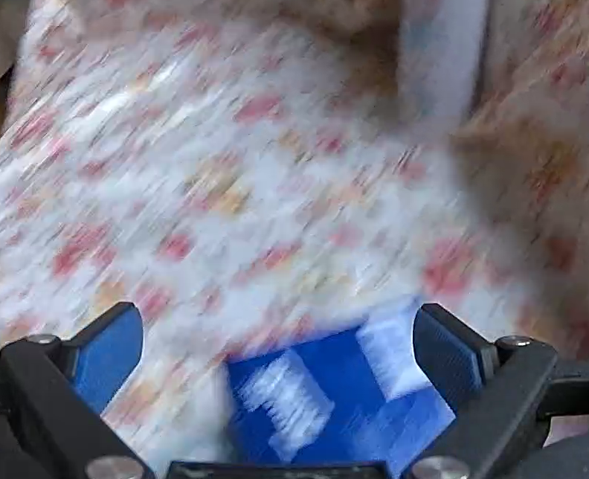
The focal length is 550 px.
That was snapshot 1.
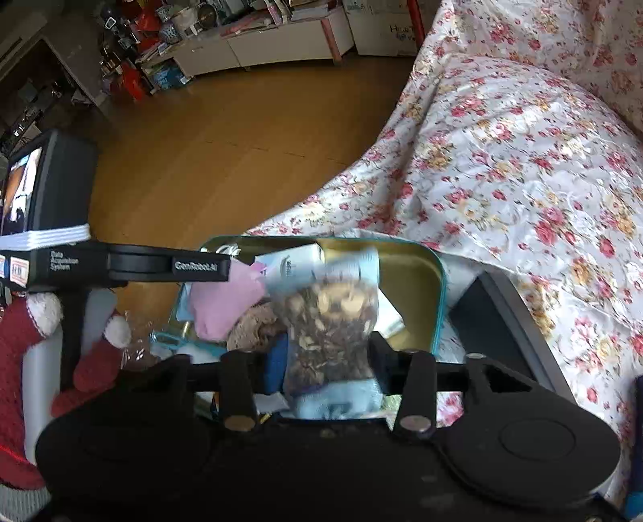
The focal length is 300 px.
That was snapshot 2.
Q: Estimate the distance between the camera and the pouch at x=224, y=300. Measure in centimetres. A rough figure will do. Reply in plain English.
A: It's about 28 centimeters away.
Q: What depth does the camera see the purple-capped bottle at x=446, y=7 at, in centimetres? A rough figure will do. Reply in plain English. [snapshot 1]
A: Close to 36 centimeters.
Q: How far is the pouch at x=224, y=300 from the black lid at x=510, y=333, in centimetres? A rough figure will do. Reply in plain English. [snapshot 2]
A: About 25 centimeters apart.
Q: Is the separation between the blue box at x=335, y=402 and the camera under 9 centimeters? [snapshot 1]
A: no
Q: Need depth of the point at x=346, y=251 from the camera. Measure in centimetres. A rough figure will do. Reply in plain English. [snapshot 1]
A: The point at x=346, y=251 sits about 36 centimeters away.
